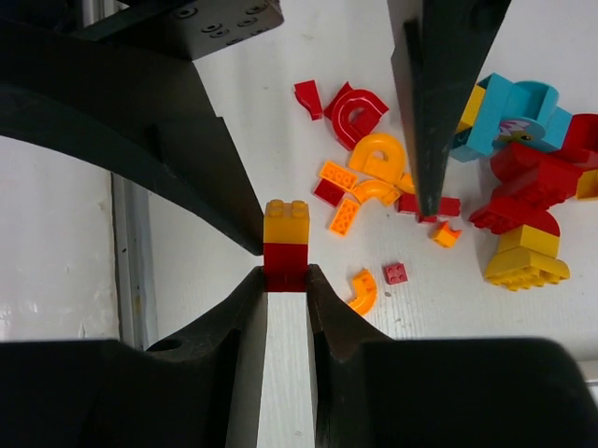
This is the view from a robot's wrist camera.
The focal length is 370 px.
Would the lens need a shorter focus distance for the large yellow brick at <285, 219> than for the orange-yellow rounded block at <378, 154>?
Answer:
Yes
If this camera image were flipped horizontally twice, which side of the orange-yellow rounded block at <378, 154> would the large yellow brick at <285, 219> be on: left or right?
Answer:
Left
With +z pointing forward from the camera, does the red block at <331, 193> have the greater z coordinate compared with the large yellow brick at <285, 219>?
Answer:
Yes
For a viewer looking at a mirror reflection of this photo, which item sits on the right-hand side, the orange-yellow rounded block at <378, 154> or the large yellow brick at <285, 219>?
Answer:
The large yellow brick
